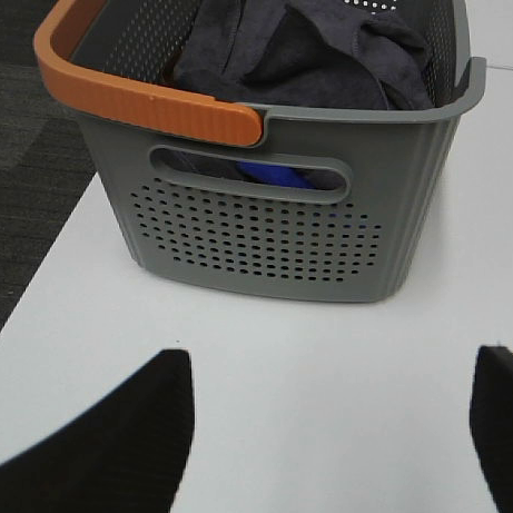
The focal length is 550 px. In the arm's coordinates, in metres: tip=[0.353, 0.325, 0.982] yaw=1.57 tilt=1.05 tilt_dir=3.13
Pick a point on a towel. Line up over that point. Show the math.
Towel: at (302, 50)
Spot straight below the gripper: below the picture
Gap right in the picture ≈ -0.018 m
Gap up in the picture ≈ 0.376 m
Picture right, in the arm's axes = (cos(yaw), sin(yaw)) = (cos(1.57), sin(1.57)) = (0.001, 1.000)
Picture up, in the arm's axes = (-sin(yaw), cos(yaw)) = (-1.000, 0.001)
Move = gap right × picture right + gap up × picture up = -0.018 × (0.001, 1.000) + 0.376 × (-1.000, 0.001) = (-0.376, -0.018) m
Target = tip + move = (0.353, 0.325) + (-0.376, -0.018) = (-0.023, 0.307) m
Distance to move = √((-0.376)² + (-0.018)²) = 0.376 m
Lined up before the move (within 0.02 m)? 0.376 ≥ 0.02, so no
